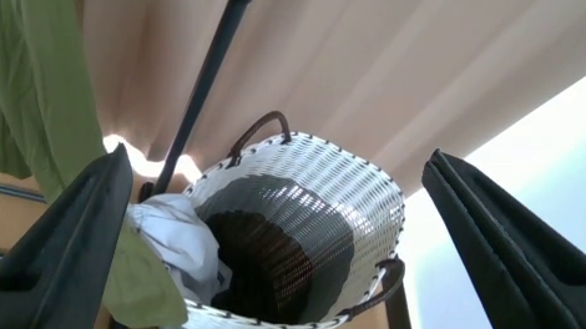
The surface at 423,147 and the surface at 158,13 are 72 cm apart.
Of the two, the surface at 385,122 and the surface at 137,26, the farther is the surface at 385,122.
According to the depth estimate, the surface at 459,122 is 101 cm from the camera.
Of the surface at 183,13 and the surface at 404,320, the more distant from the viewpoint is the surface at 404,320.
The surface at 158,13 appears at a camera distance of 79 cm.
